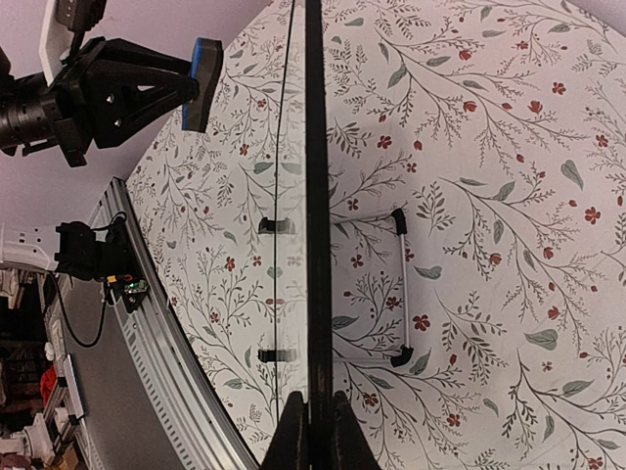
**Of the two, the spot at pixel <538, 256> and the spot at pixel <201, 312>, which one is farther back?**
the spot at pixel <201, 312>

**Of the two, the spot at pixel <200, 337> and the spot at pixel <584, 275>, which one is farther back?**
the spot at pixel <200, 337>

**Of the two, the spot at pixel <156, 182> and the spot at pixel <382, 335>, which one is farther back?**
the spot at pixel <156, 182>

**Range to the spot at pixel <510, 356>?**
10.1 in

**How distant is the spot at pixel <538, 256> from the spot at pixel <156, 182>?**
23.2 in

**Can you estimate how far the spot at pixel <584, 275> is from the spot at pixel <382, 335>?**
8.2 in

**What is the direct line distance between the spot at pixel <510, 356> and the spot at pixel <201, 312>?**
15.3 in

